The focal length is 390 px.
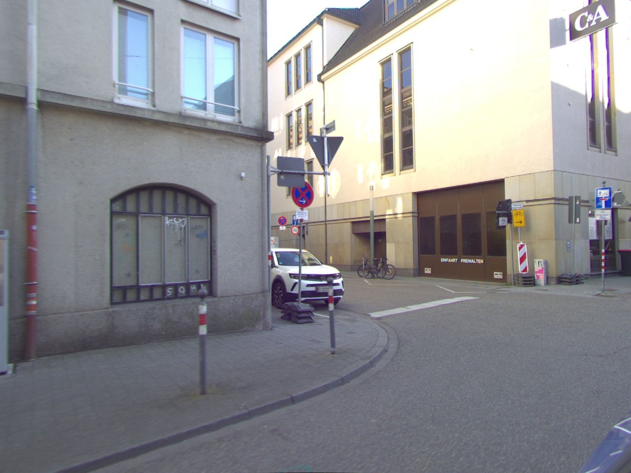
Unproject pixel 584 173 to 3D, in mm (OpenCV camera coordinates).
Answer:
(10263, -2319, 15012)

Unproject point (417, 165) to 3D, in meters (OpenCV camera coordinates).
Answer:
(5.02, -3.35, 19.26)

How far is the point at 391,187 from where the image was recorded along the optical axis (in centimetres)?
2077

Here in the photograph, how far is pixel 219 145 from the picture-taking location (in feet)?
22.9

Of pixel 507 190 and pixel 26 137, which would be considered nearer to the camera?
pixel 26 137

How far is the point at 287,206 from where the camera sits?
98.0 feet

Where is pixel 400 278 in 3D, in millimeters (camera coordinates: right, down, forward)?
(3833, 1840, 17724)

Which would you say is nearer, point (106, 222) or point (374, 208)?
point (106, 222)

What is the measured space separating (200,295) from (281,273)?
11.2ft

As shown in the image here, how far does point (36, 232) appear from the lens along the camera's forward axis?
5.37 m

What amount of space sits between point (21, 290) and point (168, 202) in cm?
237

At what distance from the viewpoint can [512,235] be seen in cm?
1535

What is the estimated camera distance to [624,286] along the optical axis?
12971 millimetres

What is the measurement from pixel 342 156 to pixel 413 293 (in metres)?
13.8

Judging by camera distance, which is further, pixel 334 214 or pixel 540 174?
pixel 334 214

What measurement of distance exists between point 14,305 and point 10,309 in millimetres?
64

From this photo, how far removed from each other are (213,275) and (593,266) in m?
14.9

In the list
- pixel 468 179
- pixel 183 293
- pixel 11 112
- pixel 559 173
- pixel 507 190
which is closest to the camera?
pixel 11 112

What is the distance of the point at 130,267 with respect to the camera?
6279 millimetres

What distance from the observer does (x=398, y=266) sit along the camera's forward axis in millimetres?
20426

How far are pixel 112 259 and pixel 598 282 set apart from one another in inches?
593

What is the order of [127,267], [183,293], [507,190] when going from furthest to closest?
1. [507,190]
2. [183,293]
3. [127,267]

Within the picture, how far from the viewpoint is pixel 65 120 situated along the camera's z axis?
5.59 m
